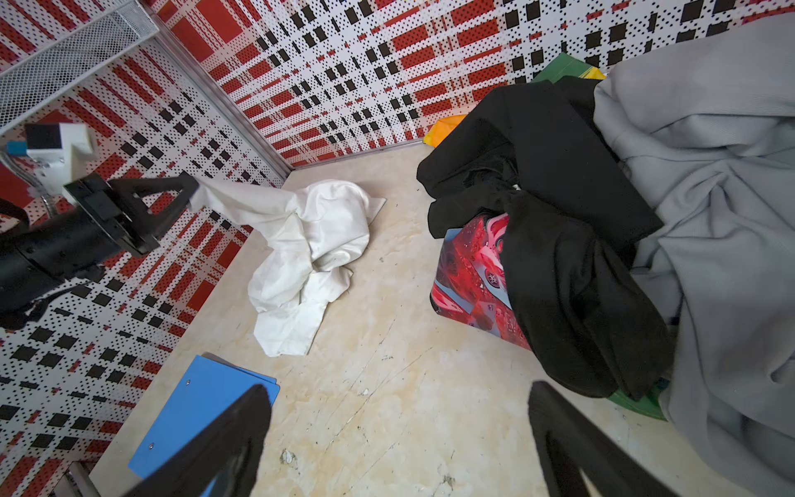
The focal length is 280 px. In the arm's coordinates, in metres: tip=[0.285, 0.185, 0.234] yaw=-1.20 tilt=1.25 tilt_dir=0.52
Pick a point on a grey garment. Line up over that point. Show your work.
Grey garment: at (694, 116)
Spot straight below the gripper: (508, 473)
Offset right in the picture ≈ 0.189 m
Offset up in the picture ≈ 0.155 m
Picture right, in the arm's axes = (cos(yaw), sin(yaw)) = (cos(-1.20), sin(-1.20)) = (0.362, -0.932)
Picture up, in the arm's axes = (-sin(yaw), cos(yaw)) = (0.932, 0.362)
Move = offset right × picture right + offset up × picture up = 0.189 × (0.362, -0.932) + 0.155 × (0.932, 0.362) = (0.213, -0.120) m
Goal = tip + move = (0.285, 0.185) + (0.213, -0.120) = (0.498, 0.065) m
Distance to move = √(0.213² + (-0.120)²) = 0.244 m
Lined up before the move (within 0.02 m)? 0.244 ≥ 0.02, so no
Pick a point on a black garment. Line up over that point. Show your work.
Black garment: at (592, 325)
Spot straight below the gripper: (508, 473)
Offset right in the picture ≈ 0.086 m
Offset up in the picture ≈ 0.055 m
Picture right, in the arm's axes = (cos(yaw), sin(yaw)) = (cos(-1.20), sin(-1.20)) = (0.362, -0.932)
Picture up, in the arm's axes = (-sin(yaw), cos(yaw)) = (0.932, 0.362)
Move = offset right × picture right + offset up × picture up = 0.086 × (0.362, -0.932) + 0.055 × (0.932, 0.362) = (0.082, -0.060) m
Goal = tip + move = (0.285, 0.185) + (0.082, -0.060) = (0.367, 0.125) m
Distance to move = √(0.082² + (-0.060)²) = 0.102 m
Lined up before the move (within 0.02 m)? 0.102 ≥ 0.02, so no
